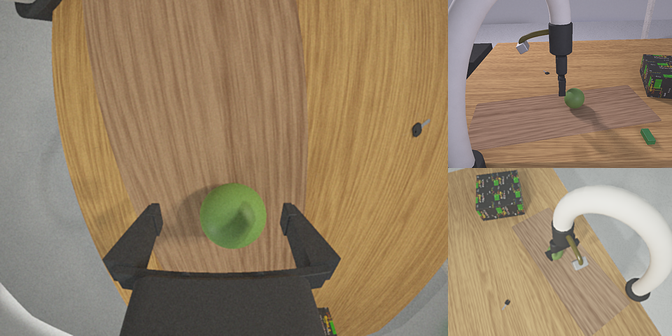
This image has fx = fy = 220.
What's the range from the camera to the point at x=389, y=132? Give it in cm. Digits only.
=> 20.6
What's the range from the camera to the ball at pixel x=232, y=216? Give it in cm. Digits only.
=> 18.0
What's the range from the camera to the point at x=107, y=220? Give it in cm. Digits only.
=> 26.2
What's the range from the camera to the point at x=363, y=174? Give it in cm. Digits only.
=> 23.0
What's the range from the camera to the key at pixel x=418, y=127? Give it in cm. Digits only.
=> 19.7
